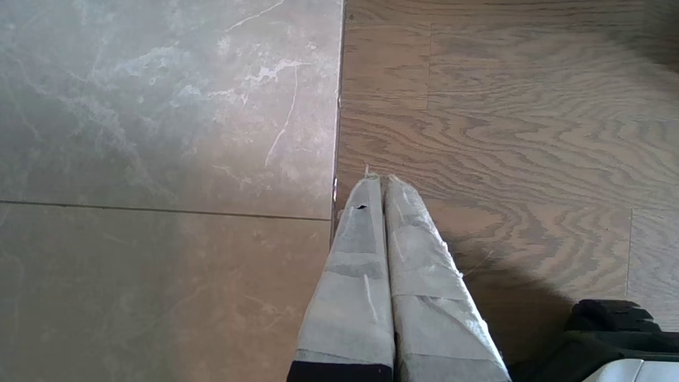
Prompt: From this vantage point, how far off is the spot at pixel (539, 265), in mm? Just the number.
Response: 584

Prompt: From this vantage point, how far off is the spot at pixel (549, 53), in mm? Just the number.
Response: 589

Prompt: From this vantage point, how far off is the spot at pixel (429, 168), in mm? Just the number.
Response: 594

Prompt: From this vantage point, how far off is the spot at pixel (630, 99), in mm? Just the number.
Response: 581

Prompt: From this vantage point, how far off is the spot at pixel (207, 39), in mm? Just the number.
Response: 613

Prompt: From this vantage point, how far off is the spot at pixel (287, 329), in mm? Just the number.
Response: 587

